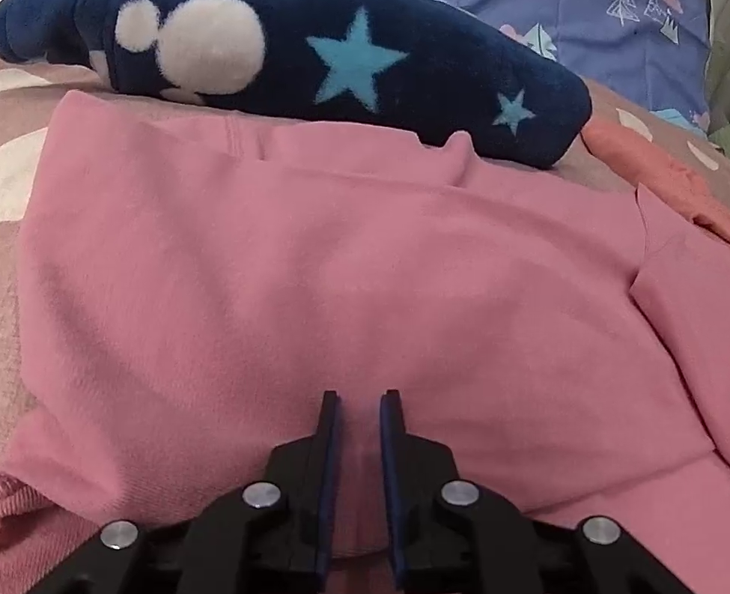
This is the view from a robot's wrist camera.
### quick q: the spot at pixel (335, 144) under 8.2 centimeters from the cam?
no

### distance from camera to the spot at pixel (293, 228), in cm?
14.9

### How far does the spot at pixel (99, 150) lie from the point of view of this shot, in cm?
13.1

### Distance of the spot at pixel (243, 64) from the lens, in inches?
8.5

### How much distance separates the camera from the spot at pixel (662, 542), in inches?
4.5

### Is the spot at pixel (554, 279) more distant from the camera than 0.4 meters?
no

